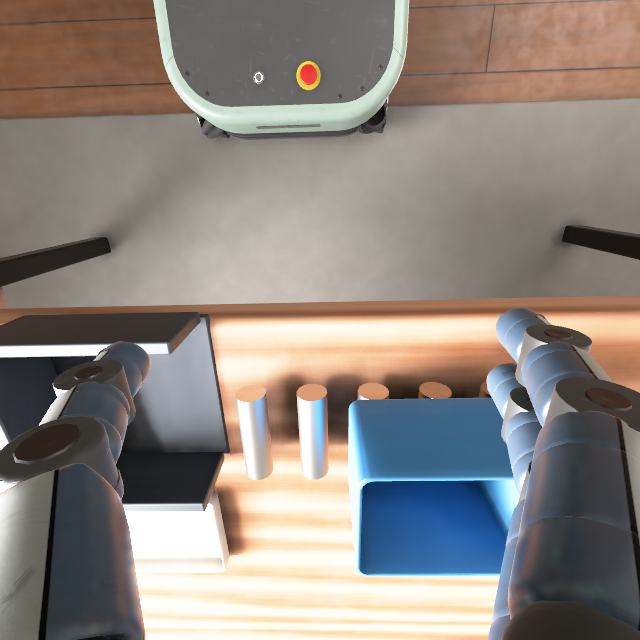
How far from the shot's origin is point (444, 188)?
38.06 inches

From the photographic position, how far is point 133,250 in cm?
104.6

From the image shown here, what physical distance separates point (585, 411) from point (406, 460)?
158mm

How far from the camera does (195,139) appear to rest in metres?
0.927

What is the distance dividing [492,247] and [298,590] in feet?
3.290

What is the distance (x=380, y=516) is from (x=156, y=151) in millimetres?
1057

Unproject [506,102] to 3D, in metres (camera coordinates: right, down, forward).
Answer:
(0.499, -0.582, 0.888)

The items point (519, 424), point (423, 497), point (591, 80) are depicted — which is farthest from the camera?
point (591, 80)

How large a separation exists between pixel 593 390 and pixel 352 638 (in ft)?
1.900

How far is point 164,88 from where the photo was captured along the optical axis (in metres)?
0.898

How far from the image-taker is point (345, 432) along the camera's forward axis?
32.7 centimetres

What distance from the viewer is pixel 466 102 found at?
2.958 ft

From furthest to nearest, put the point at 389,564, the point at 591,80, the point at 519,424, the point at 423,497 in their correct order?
1. the point at 591,80
2. the point at 423,497
3. the point at 389,564
4. the point at 519,424

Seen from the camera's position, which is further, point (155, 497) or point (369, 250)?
point (369, 250)

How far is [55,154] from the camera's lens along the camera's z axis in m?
0.946

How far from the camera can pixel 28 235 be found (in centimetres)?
103.2

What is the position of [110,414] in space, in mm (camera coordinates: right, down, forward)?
(-56, 25, 90)

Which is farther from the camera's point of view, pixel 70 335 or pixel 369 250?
pixel 369 250

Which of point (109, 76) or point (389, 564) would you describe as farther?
point (109, 76)

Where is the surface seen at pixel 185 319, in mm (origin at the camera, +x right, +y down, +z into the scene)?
(-105, 0, 260)

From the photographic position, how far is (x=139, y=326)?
0.818 ft

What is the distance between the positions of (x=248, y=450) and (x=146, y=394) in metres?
0.110

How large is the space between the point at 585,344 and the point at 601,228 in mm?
1120
